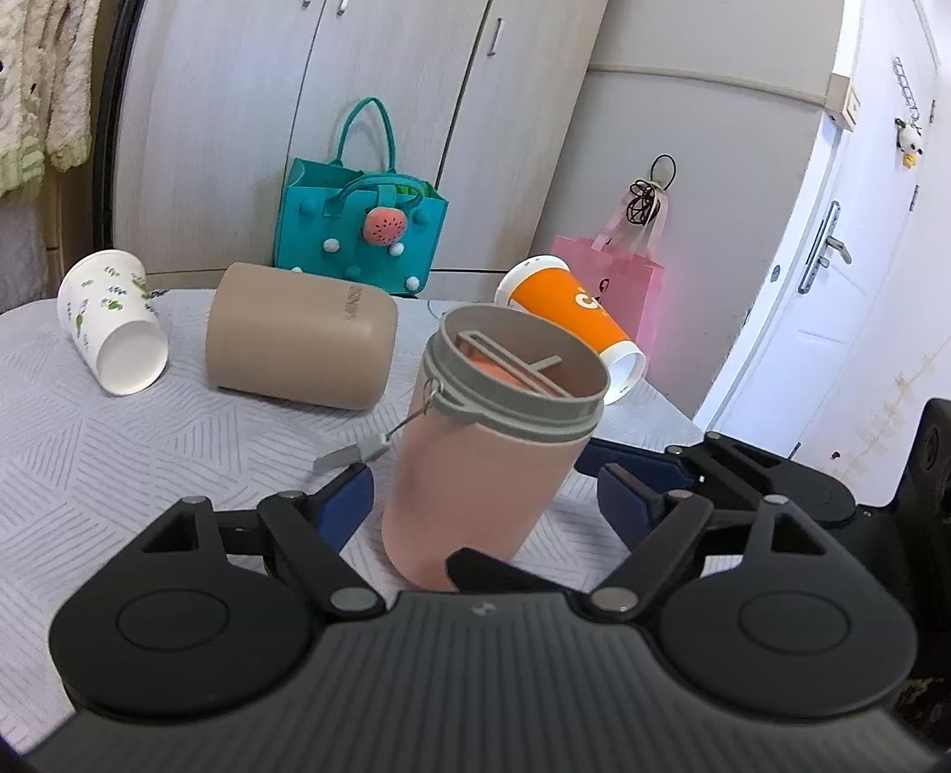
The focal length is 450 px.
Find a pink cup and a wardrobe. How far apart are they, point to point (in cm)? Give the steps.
Pink cup: at (494, 440), depth ≈ 12.4 cm
Wardrobe: at (250, 119), depth ≈ 64.7 cm
Difference across the image ≈ 64.8 cm
Depth difference = 64.7 - 12.4 = 52.3 cm
Straight-line distance = sqrt(difference across the image^2 + depth difference^2) = sqrt(64.8^2 + 52.3^2) = 83.3 cm
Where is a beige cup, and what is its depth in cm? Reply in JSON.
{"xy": [301, 336], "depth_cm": 22.0}
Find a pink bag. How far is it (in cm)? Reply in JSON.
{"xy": [613, 286], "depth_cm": 92.0}
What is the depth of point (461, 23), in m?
0.742
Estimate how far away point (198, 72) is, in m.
0.532
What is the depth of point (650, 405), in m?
0.395
